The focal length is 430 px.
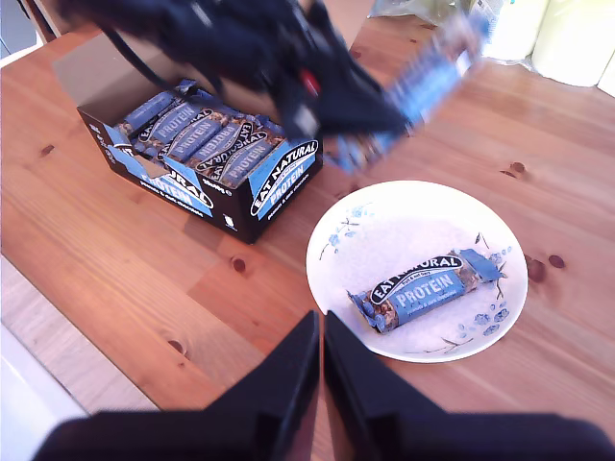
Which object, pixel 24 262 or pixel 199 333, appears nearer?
pixel 199 333

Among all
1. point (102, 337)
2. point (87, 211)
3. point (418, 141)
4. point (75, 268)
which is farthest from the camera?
point (418, 141)

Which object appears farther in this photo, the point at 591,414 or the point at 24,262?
the point at 24,262

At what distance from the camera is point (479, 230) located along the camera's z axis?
1.398ft

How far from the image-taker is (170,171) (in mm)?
427

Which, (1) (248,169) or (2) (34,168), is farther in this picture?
(2) (34,168)

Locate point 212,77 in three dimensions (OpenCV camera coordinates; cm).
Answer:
(-5.8, -9.0, 25.1)

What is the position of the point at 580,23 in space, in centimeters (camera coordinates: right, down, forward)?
(32.8, -25.7, 53.4)

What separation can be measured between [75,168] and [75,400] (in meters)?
0.302

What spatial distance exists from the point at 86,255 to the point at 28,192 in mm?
142

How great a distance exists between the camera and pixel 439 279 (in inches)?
15.28

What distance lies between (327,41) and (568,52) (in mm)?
480

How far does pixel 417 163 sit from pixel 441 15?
30.8 cm

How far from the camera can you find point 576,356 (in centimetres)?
36.8

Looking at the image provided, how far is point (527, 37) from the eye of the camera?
597 mm

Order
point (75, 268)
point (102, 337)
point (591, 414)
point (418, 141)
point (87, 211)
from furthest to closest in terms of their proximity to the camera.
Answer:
point (418, 141) → point (87, 211) → point (75, 268) → point (102, 337) → point (591, 414)

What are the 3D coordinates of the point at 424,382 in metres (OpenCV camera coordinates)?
(0.092, 0.125, 0.363)

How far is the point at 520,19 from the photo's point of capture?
0.572m

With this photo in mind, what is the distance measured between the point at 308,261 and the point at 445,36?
0.216 metres

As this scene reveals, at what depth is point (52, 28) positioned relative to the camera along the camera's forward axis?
789 mm

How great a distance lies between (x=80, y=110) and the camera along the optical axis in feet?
1.602

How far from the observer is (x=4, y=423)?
0.364 m

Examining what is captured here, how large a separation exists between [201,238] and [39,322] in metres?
0.170
